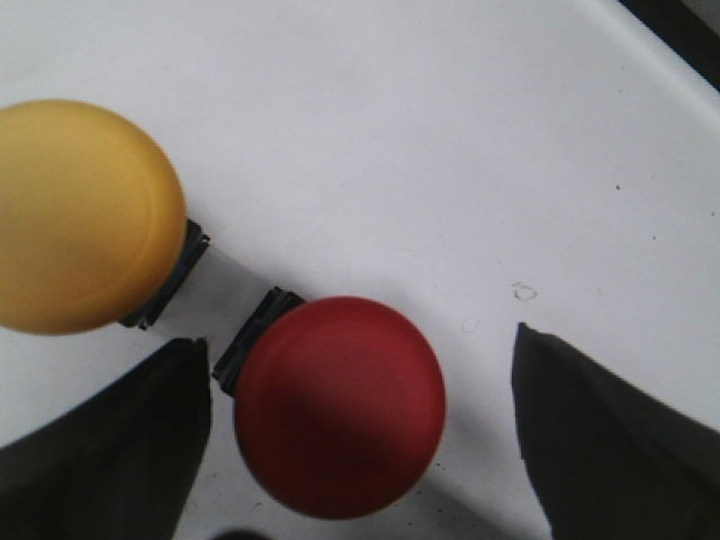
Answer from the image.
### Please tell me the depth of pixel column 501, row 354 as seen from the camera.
Roughly 18.8 centimeters.

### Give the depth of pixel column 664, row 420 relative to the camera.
Roughly 8.0 centimeters.

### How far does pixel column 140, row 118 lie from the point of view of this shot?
Roughly 16.6 centimeters.

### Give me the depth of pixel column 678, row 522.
Roughly 6.8 centimeters.

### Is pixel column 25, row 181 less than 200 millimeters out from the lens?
Yes.

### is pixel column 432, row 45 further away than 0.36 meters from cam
No.

